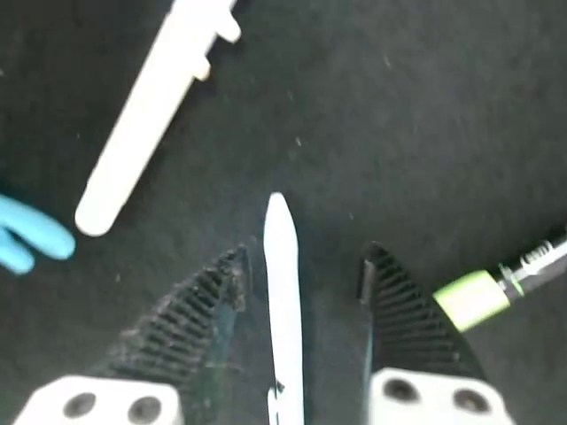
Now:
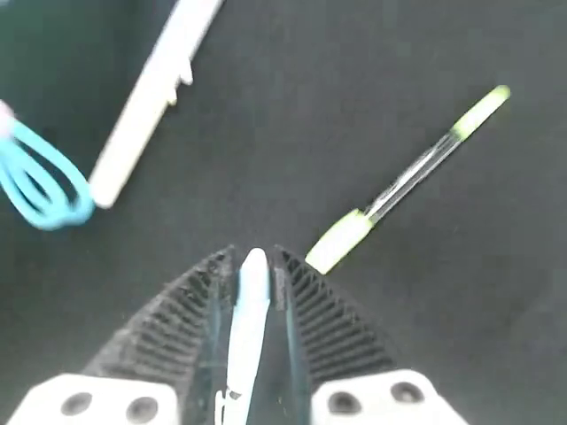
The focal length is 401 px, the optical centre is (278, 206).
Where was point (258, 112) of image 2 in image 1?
[349, 103]
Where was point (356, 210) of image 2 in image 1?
[485, 272]
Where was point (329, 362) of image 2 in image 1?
on the gripper
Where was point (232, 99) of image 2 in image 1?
[307, 78]
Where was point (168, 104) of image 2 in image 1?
[196, 81]
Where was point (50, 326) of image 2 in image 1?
[40, 361]
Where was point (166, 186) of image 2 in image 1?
[189, 207]
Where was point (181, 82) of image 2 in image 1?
[218, 41]
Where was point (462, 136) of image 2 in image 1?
out of view
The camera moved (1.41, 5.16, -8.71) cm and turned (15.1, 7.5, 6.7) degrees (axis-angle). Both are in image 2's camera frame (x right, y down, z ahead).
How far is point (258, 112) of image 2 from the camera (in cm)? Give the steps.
Same point in image 1: (349, 103)
Lens distortion: small
With the camera's turn undone = (349, 103) rotated by (-15.1, -7.5, -6.7) degrees = (288, 207)
Disparity in y = 207 − 112 = 95 px
Pixels from centre = 207 − 206 = 1 px
Depth = (focal length × move down − pixels from centre × move ahead) / disparity = (401 × 5.16 − 1 × (-8.71)) / 95 = (2069.16 − (-8.71)) / 95 = 2077.87 / 95 = 21.9 cm
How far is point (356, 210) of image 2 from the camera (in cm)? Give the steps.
Same point in image 1: (485, 272)
Lens distortion: small
With the camera's turn undone = (485, 272) rotated by (-15.1, -7.5, -6.7) degrees = (447, 358)
Disparity in y = 358 − 210 = 148 px
Pixels from centre = 358 − 206 = 152 px
Depth = (focal length × move down − pixels from centre × move ahead) / disparity = (401 × 5.16 − 152 × (-8.71)) / 148 = (2069.16 − (-1323.92)) / 148 = 3393.08 / 148 = 22.9 cm
